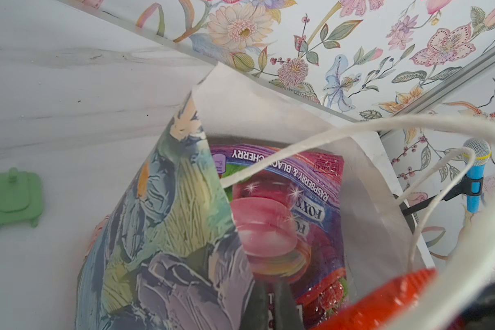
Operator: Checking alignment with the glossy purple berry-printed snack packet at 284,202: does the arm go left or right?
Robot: Right.
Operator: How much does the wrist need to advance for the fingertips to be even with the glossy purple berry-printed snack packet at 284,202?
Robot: 8.4 centimeters.
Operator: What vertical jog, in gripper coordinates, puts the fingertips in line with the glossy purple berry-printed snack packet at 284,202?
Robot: Down 2.8 centimeters.
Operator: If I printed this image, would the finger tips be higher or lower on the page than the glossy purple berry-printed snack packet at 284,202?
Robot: Lower.
